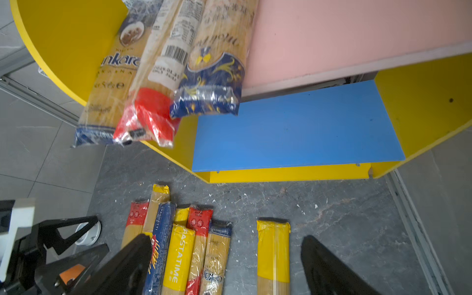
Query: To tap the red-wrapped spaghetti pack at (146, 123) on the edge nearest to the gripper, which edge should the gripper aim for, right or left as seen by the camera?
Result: Right
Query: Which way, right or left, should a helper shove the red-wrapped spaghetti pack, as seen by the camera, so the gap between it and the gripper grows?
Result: Left
